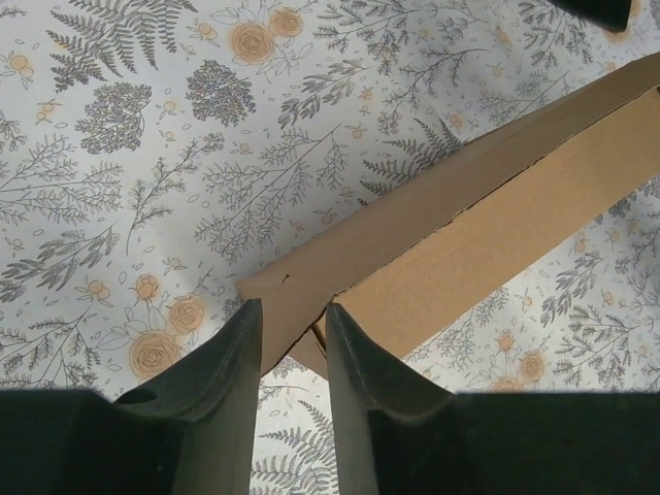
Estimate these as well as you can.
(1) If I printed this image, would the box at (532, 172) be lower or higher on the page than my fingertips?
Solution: Higher
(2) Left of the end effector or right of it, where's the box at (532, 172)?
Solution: Right
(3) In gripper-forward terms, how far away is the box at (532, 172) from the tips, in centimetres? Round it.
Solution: ~10 centimetres
